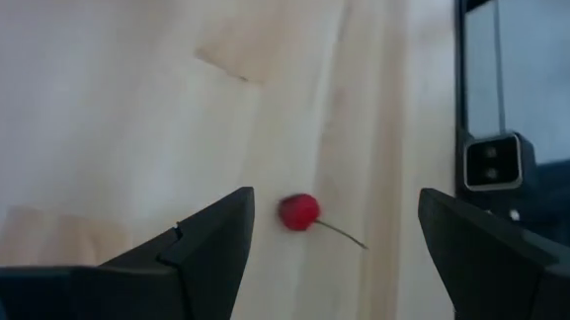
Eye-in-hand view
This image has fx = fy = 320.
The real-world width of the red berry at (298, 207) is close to 0.022 m.
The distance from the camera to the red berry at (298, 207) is 0.175 m.
